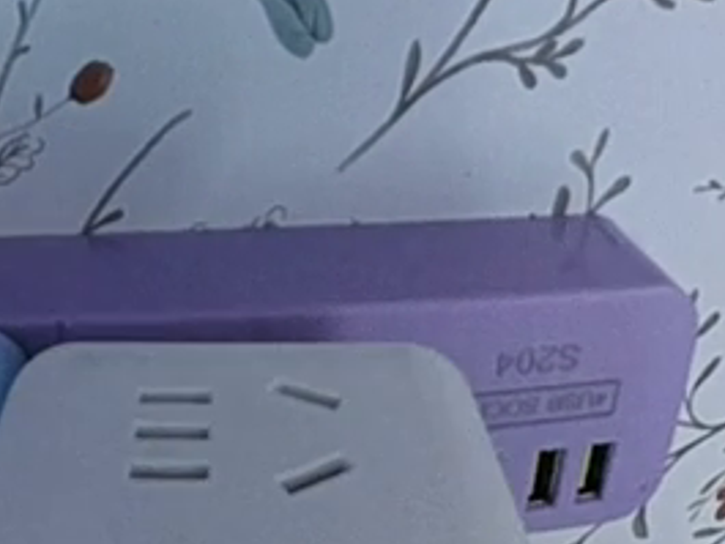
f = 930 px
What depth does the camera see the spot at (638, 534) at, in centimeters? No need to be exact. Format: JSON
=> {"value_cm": 21}
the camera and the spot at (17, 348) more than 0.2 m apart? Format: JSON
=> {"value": false}
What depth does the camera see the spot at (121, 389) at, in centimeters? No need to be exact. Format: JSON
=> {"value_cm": 10}
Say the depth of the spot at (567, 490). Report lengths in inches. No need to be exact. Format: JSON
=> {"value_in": 6}
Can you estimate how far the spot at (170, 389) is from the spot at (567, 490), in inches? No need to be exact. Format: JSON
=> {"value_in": 3}
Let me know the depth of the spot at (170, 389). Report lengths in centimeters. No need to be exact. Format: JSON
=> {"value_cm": 10}
